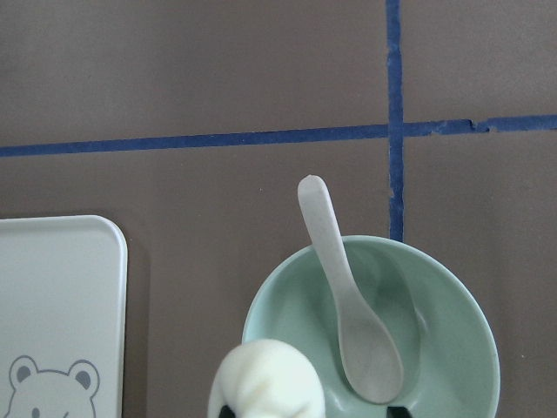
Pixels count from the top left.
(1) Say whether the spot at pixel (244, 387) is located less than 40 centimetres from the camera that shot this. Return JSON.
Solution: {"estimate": true}
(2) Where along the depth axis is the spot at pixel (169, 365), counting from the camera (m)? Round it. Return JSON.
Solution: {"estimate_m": 0.31}
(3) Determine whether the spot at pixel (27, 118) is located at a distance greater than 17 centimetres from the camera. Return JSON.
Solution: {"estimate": true}
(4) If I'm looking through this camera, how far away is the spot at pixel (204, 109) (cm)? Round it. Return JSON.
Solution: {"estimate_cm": 33}
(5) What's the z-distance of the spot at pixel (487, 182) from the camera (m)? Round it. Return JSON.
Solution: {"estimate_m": 0.26}
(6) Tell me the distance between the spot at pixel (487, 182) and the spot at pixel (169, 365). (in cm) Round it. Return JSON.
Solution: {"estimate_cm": 26}
